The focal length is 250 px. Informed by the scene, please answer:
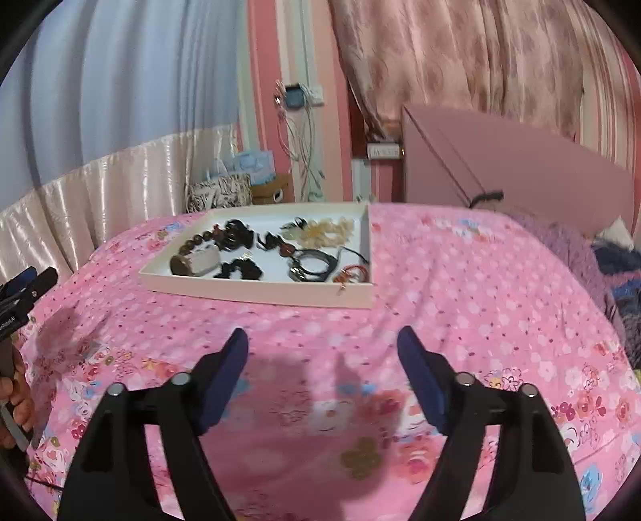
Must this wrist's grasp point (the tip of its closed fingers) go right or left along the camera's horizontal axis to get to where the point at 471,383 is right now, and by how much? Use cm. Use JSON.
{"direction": "right", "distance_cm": 4.9}

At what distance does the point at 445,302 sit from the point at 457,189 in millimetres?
881

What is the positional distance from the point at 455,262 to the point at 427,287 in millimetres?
74

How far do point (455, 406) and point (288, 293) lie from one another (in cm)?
21.5

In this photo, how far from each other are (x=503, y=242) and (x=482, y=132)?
810 millimetres

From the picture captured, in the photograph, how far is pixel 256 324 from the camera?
249 millimetres

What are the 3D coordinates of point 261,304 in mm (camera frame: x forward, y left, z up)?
(276, 69, -47)

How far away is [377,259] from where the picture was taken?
33.1 cm

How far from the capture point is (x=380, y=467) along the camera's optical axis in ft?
0.381

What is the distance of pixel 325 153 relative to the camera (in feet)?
3.502

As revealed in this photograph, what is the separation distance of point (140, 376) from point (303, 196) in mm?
1115

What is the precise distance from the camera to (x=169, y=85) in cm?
50.2

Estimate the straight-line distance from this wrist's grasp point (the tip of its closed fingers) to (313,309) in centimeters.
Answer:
13.5

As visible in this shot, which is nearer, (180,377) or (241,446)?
(180,377)

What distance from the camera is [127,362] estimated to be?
195mm

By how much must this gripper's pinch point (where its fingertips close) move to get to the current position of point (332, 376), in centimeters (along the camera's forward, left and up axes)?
(6.1, -0.8, -5.7)

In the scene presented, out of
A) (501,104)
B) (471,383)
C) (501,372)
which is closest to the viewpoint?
(471,383)

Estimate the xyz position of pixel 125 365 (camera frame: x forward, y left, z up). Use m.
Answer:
(0.191, 0.215, -0.113)

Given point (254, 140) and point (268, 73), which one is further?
point (254, 140)

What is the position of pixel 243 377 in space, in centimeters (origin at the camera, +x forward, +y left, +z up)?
(19.0, 6.7, -9.9)

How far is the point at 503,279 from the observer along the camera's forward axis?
0.846 feet

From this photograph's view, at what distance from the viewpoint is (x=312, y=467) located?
0.395 feet

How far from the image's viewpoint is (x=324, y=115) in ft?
3.194

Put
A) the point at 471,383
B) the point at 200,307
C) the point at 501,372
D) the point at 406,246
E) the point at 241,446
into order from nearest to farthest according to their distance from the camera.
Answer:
1. the point at 471,383
2. the point at 241,446
3. the point at 501,372
4. the point at 200,307
5. the point at 406,246

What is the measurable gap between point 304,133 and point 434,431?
116.6cm

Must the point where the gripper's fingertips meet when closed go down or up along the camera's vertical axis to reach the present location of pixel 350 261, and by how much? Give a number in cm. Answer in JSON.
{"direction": "up", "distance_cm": 3.9}

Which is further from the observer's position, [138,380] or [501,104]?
[501,104]
